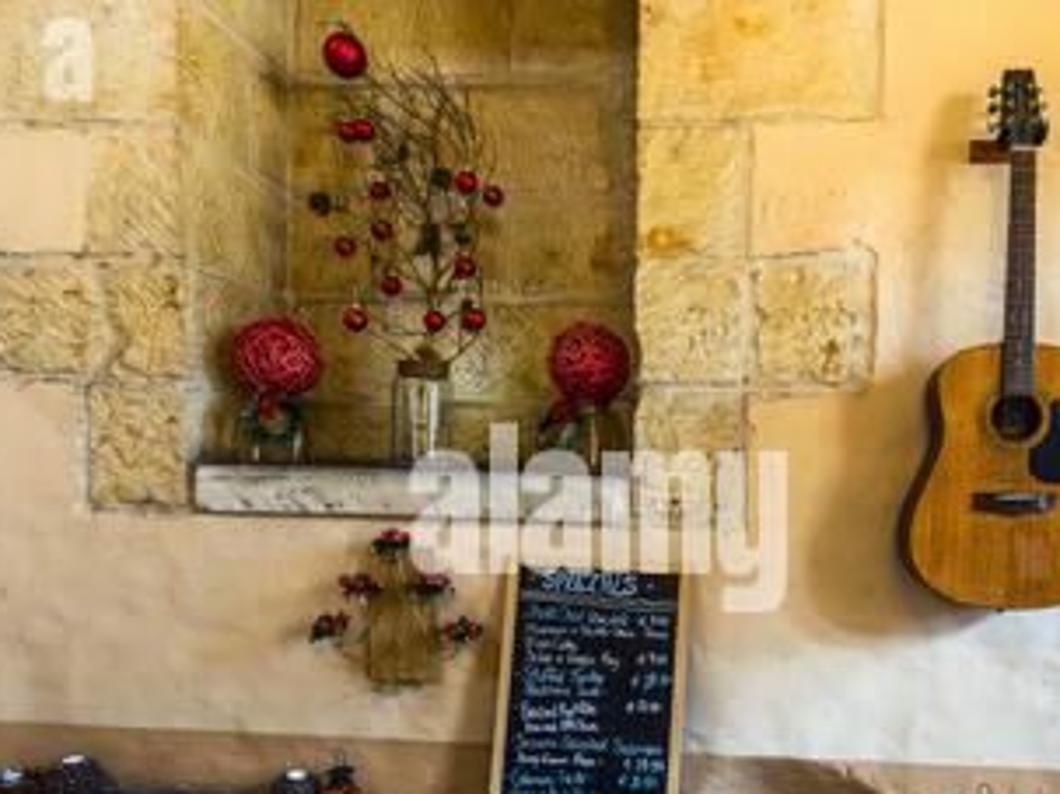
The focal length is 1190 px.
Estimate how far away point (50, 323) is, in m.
2.44
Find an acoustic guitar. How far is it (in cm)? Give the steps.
Location: (1012, 428)
Opposite edges: (1005, 603), (1019, 71)
Span in pixels = √((1019 - 1005)² + (603 - 71)²) = 532 px
Real span ≈ 95.6 cm
Distance from the camera = focal length × real span / span in pixels = 1190 × 95.6 / 532 = 213.8 cm
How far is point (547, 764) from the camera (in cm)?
231.5
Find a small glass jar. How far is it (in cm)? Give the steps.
Location: (421, 407)
Opposite edges: (411, 463), (428, 355)
Span in pixels = √((428 - 411)² + (463 - 355)²) = 109 px
Real span ≈ 23.8 cm
Distance from the camera = focal length × real span / span in pixels = 1190 × 23.8 / 109 = 259.8 cm
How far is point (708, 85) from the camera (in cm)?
227.5
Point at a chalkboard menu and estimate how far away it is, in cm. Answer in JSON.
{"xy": [589, 708], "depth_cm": 231.5}
